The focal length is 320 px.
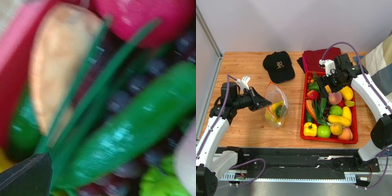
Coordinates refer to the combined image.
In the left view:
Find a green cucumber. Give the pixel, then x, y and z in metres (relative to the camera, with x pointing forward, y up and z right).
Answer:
(140, 125), at (0.205, -0.018, 0.027)

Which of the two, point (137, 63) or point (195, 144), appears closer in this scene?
point (195, 144)

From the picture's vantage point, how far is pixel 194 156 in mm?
181

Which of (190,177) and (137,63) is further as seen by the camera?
(137,63)

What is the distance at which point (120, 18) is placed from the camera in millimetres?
224

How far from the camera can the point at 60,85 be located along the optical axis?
251mm

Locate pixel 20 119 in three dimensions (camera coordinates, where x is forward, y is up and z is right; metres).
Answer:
(0.305, -0.020, -0.069)

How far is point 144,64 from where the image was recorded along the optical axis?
0.25m

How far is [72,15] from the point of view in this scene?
0.23m

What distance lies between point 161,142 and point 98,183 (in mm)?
59

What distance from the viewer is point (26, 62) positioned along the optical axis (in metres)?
0.27

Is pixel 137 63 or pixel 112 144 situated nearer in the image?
pixel 112 144

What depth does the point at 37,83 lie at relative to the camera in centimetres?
24.7

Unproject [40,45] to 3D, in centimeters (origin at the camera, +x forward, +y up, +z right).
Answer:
(23.7, 3.6, -3.9)

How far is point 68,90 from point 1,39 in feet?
0.20

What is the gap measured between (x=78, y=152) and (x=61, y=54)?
2.82 inches

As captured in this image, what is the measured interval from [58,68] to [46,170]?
11.1 centimetres

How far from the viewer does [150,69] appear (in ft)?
0.81
